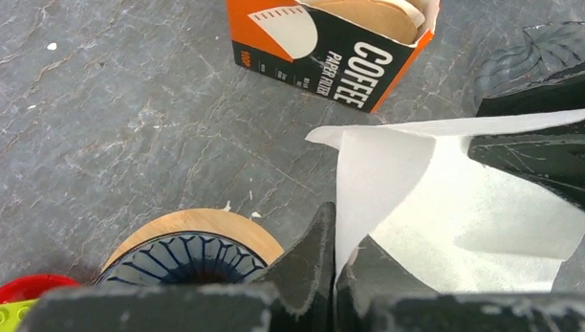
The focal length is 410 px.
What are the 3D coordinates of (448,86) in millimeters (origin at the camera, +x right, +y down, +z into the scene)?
(154, -78, 390)

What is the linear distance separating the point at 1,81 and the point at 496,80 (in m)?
0.420

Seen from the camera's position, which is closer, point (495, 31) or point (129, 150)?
point (129, 150)

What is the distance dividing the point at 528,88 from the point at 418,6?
170mm

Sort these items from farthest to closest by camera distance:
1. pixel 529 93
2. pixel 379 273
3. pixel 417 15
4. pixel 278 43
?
pixel 278 43, pixel 417 15, pixel 529 93, pixel 379 273

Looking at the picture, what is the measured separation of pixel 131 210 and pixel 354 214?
0.272m

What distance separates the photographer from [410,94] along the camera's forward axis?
38.6cm

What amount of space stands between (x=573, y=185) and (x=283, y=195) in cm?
25.5

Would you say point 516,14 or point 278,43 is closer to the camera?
point 278,43

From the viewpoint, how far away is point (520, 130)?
4.90 inches

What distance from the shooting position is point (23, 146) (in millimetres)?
357

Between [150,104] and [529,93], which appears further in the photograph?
[150,104]

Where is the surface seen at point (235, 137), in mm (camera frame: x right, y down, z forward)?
(-48, -25, 369)

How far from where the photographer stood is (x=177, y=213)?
0.261 metres

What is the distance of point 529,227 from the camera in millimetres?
162

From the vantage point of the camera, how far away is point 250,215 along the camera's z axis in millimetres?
356

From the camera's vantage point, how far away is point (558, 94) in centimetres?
12.4

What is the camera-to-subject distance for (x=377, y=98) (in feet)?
1.116

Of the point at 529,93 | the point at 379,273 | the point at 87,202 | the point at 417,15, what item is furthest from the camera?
the point at 87,202

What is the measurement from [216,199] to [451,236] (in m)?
0.235

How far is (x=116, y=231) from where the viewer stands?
1.144ft

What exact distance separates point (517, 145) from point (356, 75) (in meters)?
0.197

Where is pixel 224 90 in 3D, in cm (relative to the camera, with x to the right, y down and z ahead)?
(-5.9, -6.7, 37.6)
